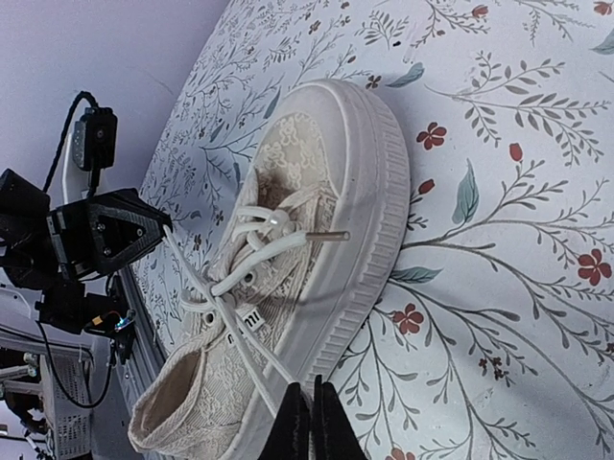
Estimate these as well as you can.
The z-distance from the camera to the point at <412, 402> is 13.3 centimetres.
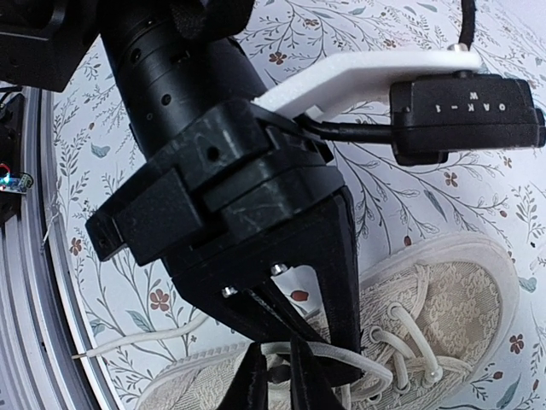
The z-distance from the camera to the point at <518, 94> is 5.9 centimetres.
